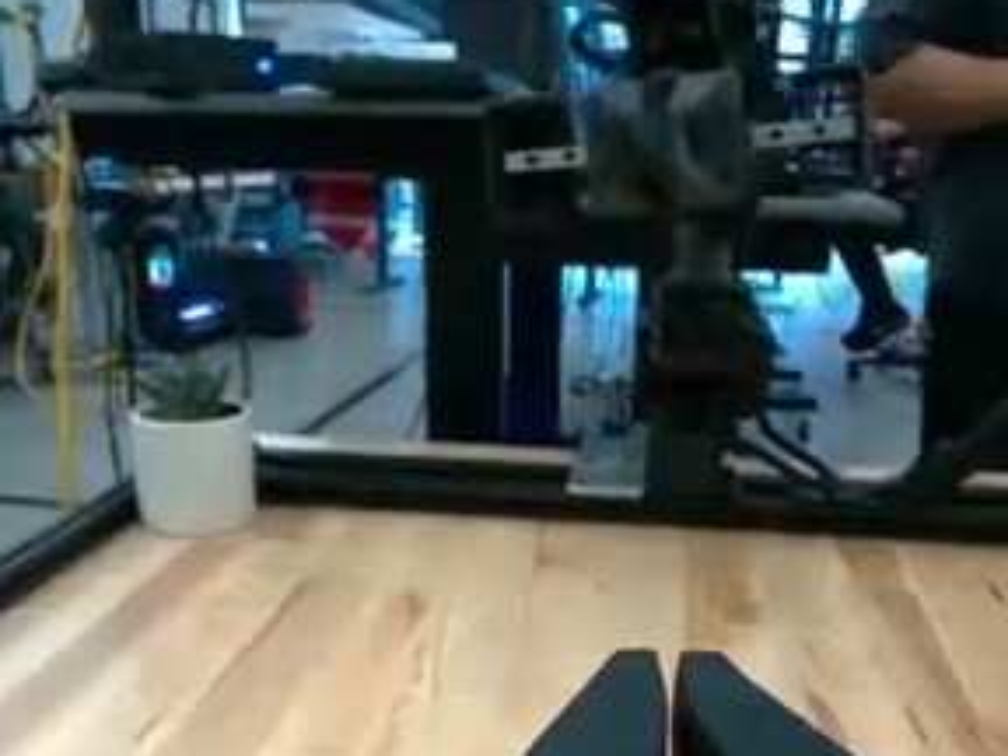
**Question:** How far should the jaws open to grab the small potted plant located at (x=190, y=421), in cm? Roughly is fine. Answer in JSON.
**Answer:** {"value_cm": 7}

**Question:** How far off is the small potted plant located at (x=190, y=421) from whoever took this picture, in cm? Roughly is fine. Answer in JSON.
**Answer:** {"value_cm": 71}

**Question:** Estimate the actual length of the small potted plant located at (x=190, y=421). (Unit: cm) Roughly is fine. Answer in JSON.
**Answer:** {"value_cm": 11}

